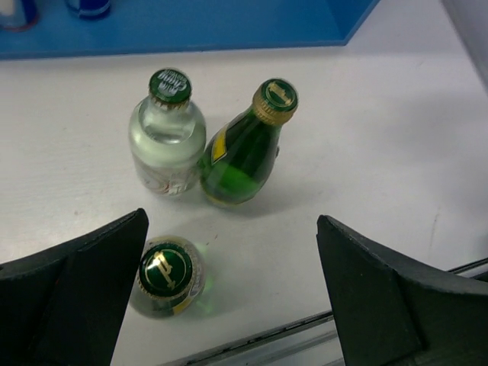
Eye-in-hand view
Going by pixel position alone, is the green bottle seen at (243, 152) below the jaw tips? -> No
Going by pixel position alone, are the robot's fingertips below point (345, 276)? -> No
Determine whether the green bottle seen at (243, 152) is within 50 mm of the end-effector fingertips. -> No
